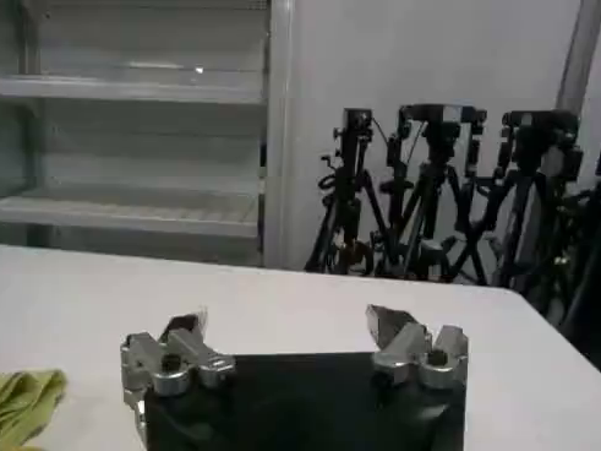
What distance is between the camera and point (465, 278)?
147.5cm

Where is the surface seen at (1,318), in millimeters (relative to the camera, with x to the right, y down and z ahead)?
(-362, 112, 468)

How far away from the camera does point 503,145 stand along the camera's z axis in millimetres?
1380

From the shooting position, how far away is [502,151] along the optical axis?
1387mm

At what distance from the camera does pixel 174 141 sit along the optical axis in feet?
4.771

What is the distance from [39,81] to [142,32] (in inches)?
17.91

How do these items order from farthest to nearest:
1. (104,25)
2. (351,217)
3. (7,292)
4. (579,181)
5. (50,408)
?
(579,181) → (104,25) → (351,217) → (7,292) → (50,408)

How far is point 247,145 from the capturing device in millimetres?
1447

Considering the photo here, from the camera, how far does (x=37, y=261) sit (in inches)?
25.30

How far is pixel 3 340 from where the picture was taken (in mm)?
424

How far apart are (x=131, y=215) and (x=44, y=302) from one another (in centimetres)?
69.4

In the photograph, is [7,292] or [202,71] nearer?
[7,292]

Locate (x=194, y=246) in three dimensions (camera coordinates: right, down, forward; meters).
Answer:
(-0.404, 0.081, 1.515)

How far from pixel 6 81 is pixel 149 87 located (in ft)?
1.309

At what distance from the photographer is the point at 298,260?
1.677m

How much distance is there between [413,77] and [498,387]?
4.471ft

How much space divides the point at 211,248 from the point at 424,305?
3.509ft

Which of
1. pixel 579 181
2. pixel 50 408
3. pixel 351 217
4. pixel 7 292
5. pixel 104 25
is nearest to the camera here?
pixel 50 408

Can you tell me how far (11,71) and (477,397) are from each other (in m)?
1.682

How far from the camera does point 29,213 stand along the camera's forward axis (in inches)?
45.64

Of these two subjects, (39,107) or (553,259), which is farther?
(39,107)

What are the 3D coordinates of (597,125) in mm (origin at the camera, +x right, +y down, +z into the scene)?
(1120, -375, 1576)

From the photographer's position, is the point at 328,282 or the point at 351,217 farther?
the point at 351,217
